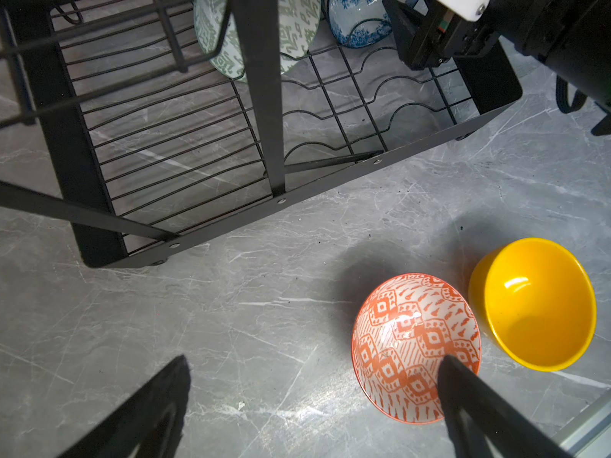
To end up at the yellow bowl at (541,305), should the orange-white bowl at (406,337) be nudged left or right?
right
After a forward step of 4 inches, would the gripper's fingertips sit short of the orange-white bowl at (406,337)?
yes
